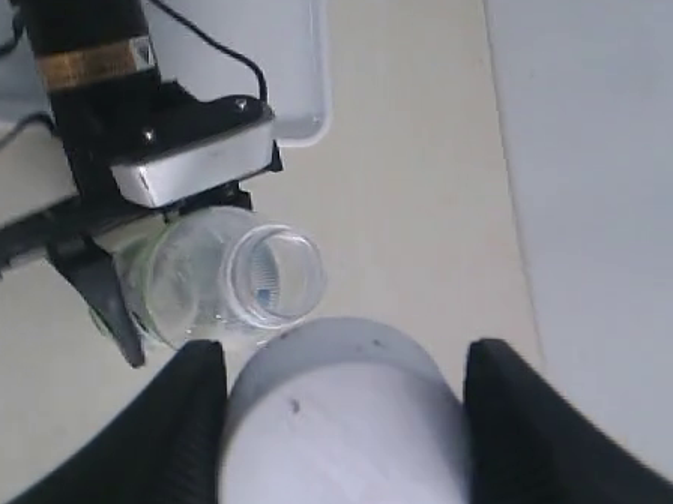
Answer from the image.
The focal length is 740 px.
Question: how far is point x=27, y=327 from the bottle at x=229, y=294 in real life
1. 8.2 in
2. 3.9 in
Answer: 1

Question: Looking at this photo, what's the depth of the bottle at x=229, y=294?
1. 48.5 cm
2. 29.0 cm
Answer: 2

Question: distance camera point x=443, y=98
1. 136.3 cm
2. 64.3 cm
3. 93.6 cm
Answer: 2

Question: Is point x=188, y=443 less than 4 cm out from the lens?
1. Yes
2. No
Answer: 2

